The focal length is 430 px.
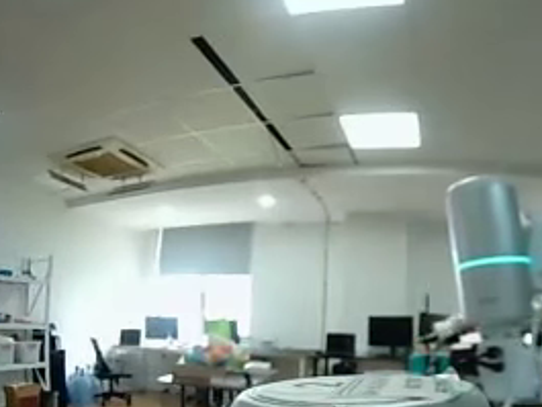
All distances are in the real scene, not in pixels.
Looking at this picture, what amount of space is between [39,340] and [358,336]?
3.729 metres

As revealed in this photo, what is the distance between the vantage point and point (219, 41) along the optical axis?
250.1 cm

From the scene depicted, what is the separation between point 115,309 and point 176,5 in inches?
176.80

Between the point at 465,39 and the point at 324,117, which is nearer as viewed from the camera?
the point at 465,39

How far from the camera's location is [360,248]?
16.327 feet

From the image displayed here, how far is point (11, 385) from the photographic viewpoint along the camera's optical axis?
3.599 m

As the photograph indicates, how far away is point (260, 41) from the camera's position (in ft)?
8.180

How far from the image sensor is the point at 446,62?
246.8 cm

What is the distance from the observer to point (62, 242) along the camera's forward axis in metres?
5.065

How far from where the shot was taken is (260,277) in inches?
206.08

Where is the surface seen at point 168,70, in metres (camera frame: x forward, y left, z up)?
(2.784, 0.707, 0.915)

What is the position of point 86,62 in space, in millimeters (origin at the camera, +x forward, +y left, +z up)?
(2600, 1237, 994)

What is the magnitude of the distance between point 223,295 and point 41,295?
230.7cm

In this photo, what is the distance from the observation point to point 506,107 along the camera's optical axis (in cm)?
281.0

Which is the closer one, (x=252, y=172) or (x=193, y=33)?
(x=193, y=33)

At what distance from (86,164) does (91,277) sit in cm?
178.0

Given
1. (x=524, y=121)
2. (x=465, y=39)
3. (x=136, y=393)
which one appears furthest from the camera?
(x=136, y=393)

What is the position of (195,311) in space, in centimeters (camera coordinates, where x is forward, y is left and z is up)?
(535.4, 98.6, -132.2)

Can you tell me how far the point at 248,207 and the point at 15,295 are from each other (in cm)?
299.6

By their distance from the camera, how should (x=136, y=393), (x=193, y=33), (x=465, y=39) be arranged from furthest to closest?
(x=136, y=393)
(x=193, y=33)
(x=465, y=39)

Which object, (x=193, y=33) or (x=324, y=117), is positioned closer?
(x=193, y=33)

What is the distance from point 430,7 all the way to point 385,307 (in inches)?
138.51

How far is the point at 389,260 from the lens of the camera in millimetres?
4828
